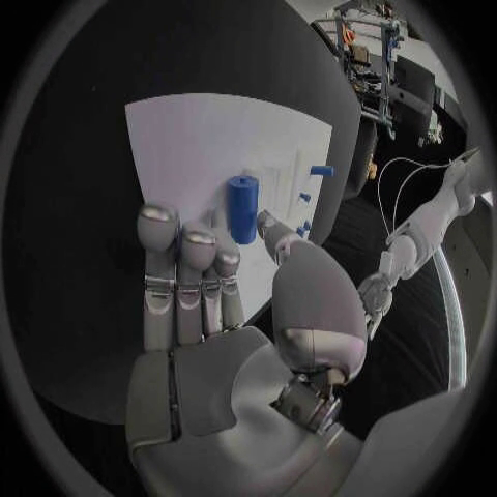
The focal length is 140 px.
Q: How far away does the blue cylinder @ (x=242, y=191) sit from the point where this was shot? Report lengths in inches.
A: 4.9
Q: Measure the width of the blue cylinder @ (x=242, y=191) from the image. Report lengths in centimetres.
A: 3.0
